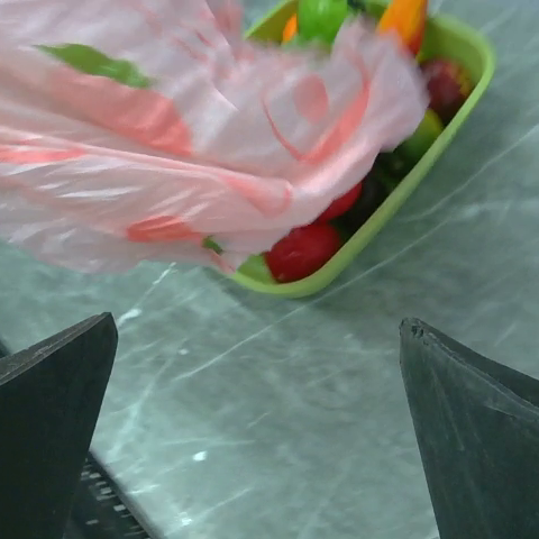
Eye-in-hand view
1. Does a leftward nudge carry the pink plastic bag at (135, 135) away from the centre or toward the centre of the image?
away from the centre
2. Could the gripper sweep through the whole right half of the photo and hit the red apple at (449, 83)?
yes
